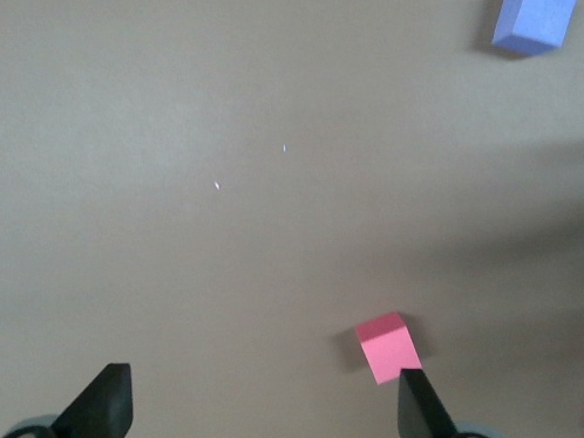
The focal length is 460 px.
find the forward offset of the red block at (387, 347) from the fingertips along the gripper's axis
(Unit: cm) 39.1 centimeters.
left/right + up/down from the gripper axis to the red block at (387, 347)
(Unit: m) Aligning the claw with the red block at (387, 347) in the gripper frame takes 0.125 meters to the right and 0.132 meters down.
